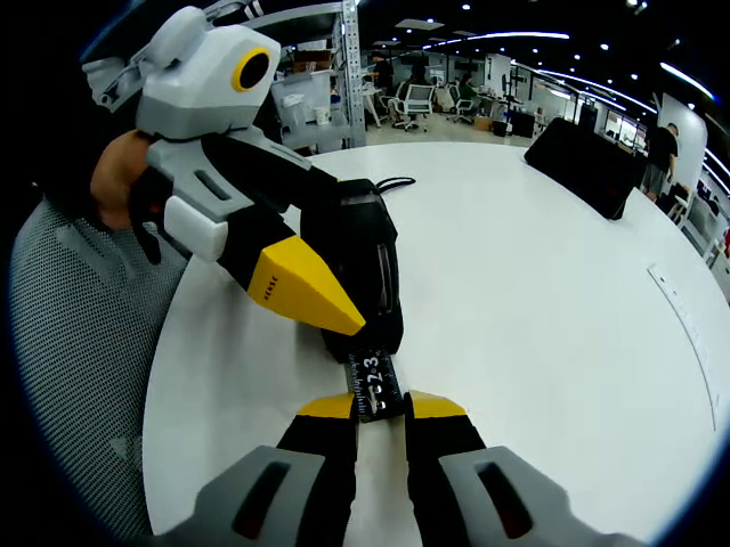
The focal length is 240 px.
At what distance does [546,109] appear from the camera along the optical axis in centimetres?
307.9

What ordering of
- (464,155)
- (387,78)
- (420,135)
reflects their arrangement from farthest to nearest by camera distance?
1. (387,78)
2. (420,135)
3. (464,155)

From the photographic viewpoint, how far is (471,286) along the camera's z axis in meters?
0.18

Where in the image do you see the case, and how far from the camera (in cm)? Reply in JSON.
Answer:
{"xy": [367, 267], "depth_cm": 10.9}

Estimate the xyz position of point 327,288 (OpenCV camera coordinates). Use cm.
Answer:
(-1.8, 0.3, 9.4)

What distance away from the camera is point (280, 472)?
1.92 inches

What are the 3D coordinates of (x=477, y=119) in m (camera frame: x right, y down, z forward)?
(1.844, -2.856, 3.302)

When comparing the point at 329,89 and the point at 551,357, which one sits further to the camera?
the point at 329,89

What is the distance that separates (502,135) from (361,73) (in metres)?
3.83

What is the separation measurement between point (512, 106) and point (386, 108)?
8.133ft

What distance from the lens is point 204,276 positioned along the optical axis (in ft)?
0.68

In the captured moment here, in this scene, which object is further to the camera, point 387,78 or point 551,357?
point 387,78

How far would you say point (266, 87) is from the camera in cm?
10.9

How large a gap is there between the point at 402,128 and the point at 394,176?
12.304 ft

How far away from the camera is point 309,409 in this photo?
0.281 feet

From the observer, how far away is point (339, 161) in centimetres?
39.2

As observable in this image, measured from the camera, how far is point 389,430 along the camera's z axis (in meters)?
0.11

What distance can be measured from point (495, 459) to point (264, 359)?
5.69 inches
